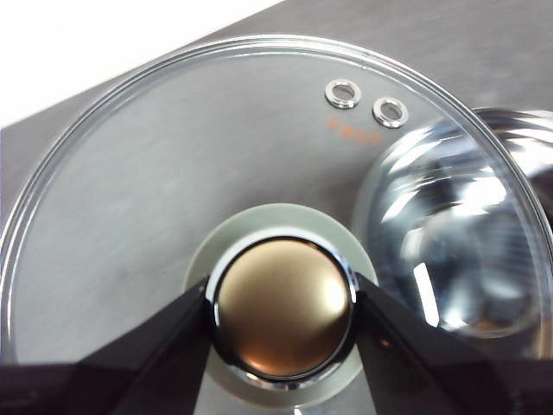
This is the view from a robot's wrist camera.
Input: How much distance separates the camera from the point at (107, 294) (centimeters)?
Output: 42.8 cm
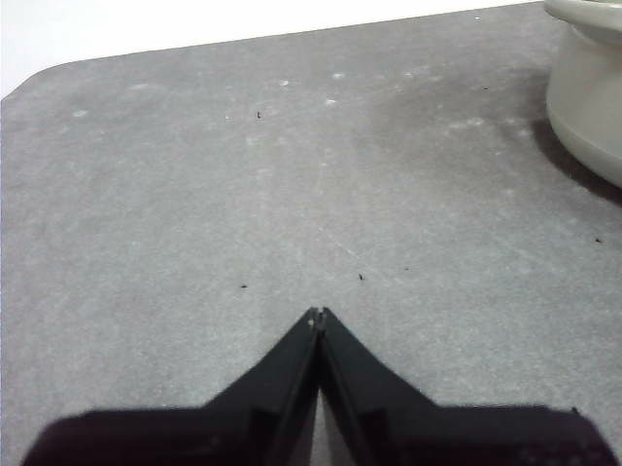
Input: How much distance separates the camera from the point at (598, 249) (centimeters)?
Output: 26.2 cm
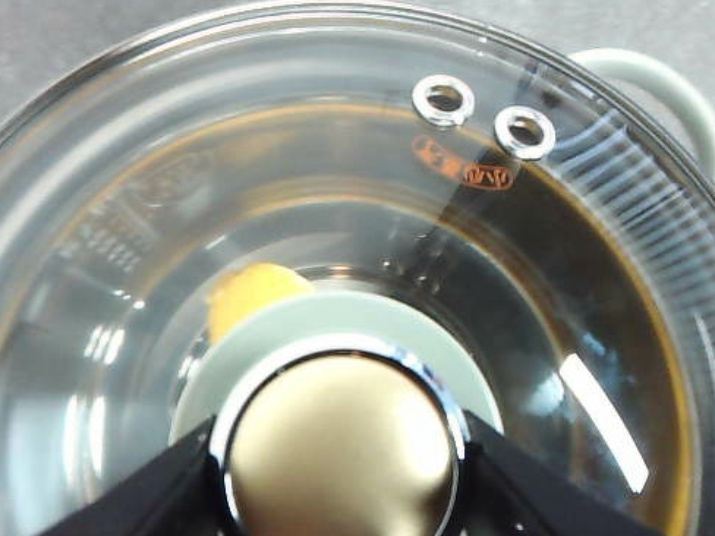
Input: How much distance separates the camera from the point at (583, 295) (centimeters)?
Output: 18.6 cm
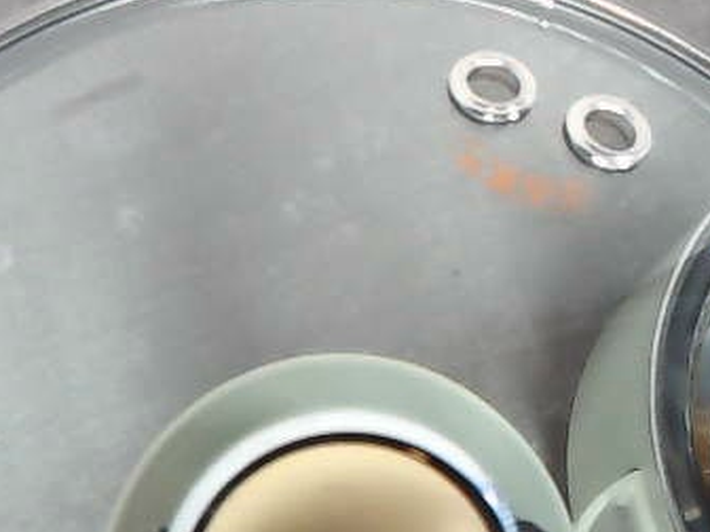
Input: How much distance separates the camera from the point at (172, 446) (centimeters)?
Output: 12.7 cm
